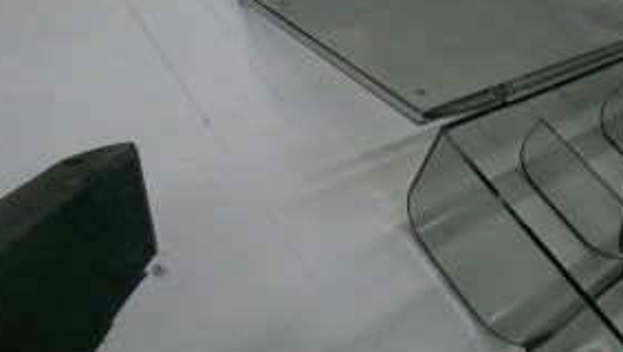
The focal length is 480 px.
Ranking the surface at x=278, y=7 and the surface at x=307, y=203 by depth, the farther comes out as the surface at x=278, y=7.
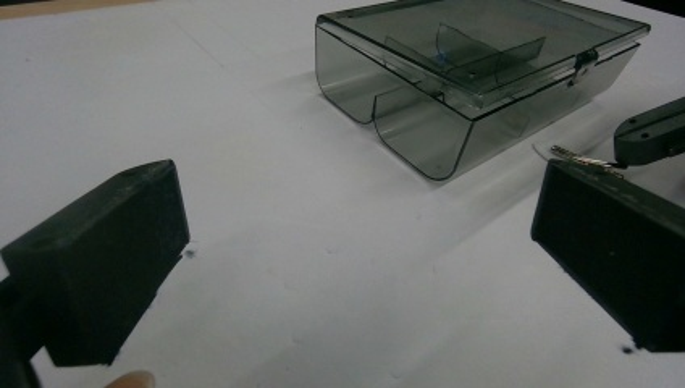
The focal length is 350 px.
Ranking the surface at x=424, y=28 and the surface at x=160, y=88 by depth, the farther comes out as the surface at x=424, y=28.
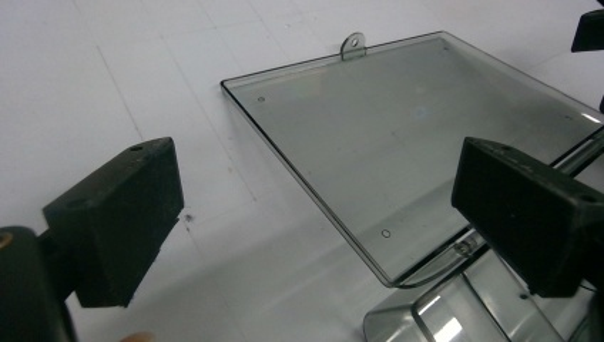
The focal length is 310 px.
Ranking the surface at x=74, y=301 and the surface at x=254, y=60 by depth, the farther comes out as the surface at x=254, y=60.
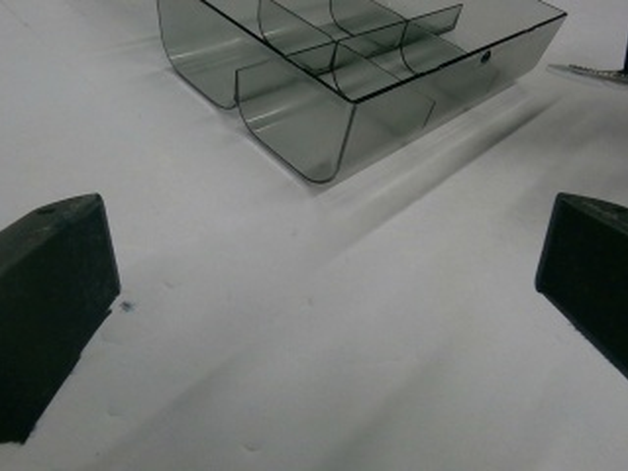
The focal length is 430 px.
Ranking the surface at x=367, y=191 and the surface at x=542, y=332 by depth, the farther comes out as the surface at x=367, y=191.
